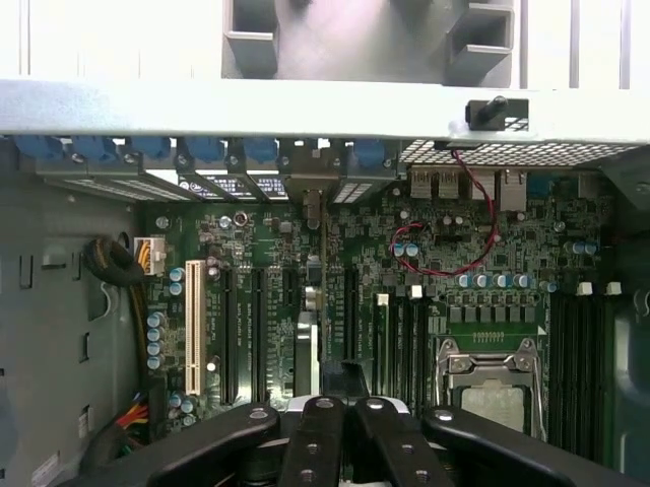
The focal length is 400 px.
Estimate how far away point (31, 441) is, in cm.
16.7
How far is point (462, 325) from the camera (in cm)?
27.2
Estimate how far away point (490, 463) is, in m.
0.090
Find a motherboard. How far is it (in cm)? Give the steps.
Position in the image: (267, 296)
Opposite edges: (148, 307), (550, 307)
Apparent size = 550 − 148 = 402 px
Actual size ≈ 27.4 cm
Depth = focal length × actual size ÷ apparent size = 400 × 27.4 ÷ 402 = 27.3 cm
